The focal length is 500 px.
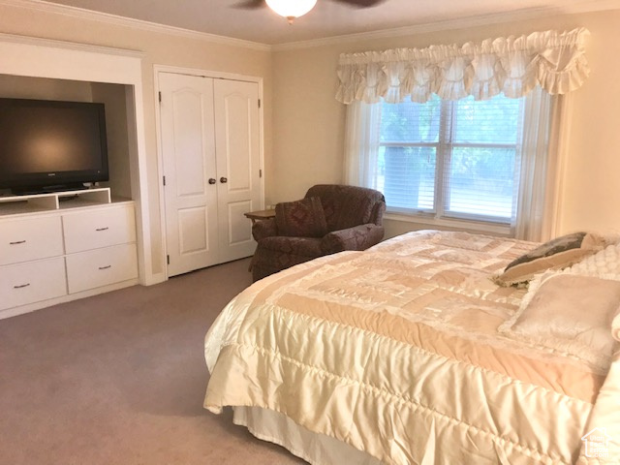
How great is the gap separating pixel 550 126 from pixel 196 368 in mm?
3228

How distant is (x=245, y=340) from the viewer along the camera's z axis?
2244 millimetres

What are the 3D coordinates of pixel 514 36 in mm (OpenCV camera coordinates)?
(1653, -1582, 4043)

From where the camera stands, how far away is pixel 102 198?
4.67 meters

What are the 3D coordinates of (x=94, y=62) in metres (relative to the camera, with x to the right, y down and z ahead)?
(-1.78, -1.41, 4.15)

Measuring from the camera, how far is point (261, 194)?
5887 millimetres

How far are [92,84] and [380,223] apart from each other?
10.2 ft

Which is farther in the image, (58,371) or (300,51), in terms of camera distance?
(300,51)

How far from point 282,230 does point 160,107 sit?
1.64 m

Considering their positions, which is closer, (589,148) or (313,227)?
(589,148)

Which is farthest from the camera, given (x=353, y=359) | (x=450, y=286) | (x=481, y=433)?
(x=450, y=286)

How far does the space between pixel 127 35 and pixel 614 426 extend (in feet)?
14.8

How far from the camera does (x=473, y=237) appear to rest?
11.3ft

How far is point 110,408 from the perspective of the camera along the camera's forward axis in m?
2.69

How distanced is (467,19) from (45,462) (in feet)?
14.1

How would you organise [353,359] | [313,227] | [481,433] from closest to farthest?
[481,433] → [353,359] → [313,227]

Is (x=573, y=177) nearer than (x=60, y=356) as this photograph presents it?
No

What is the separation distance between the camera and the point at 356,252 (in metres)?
3.05

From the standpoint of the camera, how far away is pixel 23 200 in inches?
173

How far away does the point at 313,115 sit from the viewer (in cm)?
547

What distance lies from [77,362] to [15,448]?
2.92 feet

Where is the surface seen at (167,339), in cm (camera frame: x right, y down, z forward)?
(-102, 76, 357)

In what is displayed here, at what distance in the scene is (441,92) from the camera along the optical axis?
4.41 m
